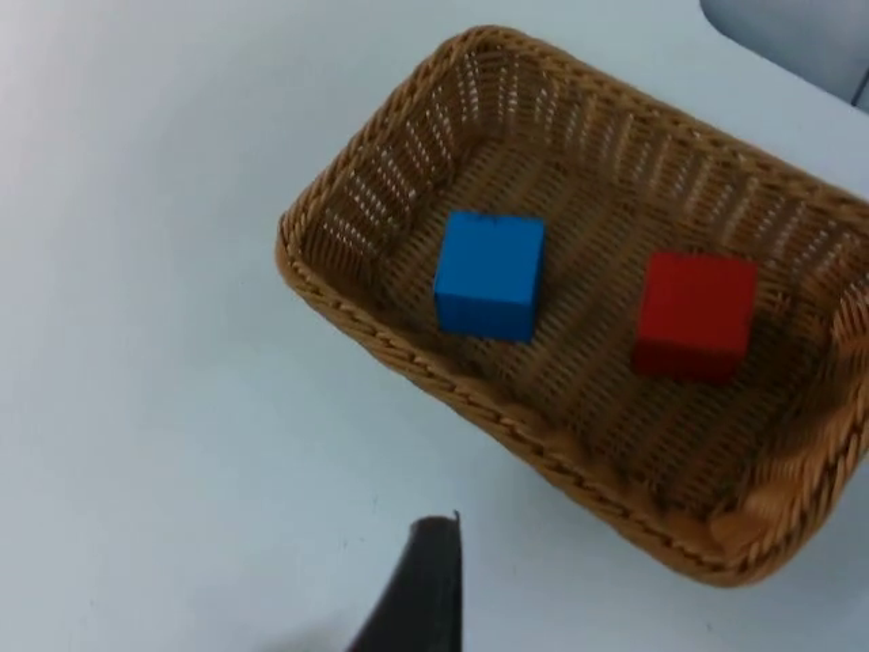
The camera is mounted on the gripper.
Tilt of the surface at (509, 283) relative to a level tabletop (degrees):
2
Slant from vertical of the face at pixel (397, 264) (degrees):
89
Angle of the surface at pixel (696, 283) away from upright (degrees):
89
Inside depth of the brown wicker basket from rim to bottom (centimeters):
5.7
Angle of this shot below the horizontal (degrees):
65
